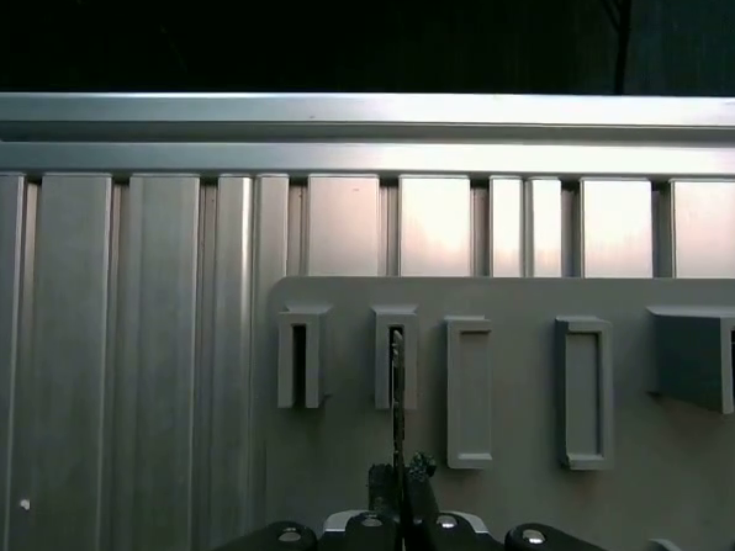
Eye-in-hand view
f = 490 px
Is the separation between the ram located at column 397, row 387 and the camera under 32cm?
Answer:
yes
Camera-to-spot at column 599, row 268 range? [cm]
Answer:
21.1cm
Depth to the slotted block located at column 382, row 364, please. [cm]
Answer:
19.3cm
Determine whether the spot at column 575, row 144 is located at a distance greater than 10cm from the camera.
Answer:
yes
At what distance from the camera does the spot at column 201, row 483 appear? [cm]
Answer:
20.7cm
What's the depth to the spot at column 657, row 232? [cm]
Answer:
21.5cm
